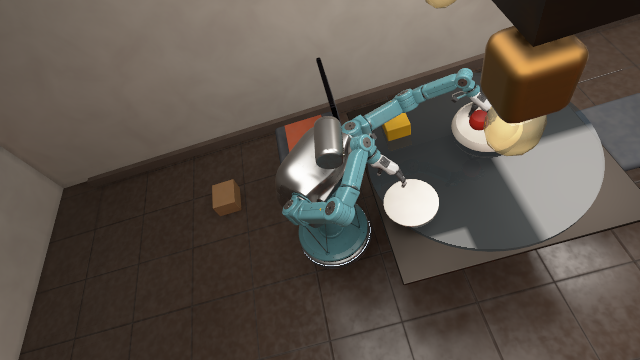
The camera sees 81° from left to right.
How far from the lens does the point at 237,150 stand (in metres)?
3.327

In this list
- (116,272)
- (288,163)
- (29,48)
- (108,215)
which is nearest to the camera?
(288,163)

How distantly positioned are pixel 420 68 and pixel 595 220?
199.5 centimetres

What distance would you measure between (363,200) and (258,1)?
154.5 cm

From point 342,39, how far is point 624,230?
2222mm

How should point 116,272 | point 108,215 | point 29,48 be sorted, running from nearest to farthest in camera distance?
point 29,48 < point 116,272 < point 108,215

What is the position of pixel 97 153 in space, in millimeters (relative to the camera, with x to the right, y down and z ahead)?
(-1959, -233, 3317)

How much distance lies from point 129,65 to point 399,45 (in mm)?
2043

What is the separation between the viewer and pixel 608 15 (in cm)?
40.7

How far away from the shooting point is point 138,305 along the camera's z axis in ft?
8.885

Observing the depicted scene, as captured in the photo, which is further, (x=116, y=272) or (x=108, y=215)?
(x=108, y=215)

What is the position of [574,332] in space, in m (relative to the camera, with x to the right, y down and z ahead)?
(1.357, 0.813, 2.008)

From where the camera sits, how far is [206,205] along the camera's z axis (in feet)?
10.063

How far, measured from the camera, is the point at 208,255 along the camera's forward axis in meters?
2.802

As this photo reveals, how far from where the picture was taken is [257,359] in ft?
7.581

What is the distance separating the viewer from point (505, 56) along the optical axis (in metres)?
0.434

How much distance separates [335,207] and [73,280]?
2.653 metres

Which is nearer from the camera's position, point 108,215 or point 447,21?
point 447,21

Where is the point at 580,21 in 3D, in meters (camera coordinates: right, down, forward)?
(0.281, -0.171, 0.406)

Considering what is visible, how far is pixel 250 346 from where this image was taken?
7.755ft

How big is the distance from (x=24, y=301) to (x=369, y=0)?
3.407 m

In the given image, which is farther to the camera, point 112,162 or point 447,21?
point 112,162

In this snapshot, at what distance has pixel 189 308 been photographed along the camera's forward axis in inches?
102.47
